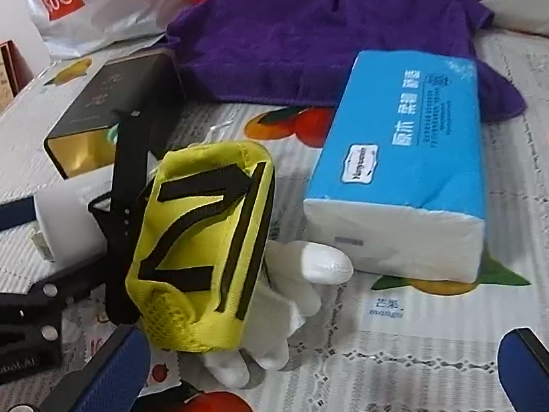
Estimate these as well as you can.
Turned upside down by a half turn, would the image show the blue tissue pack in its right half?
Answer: no
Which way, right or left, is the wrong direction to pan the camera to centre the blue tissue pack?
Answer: left
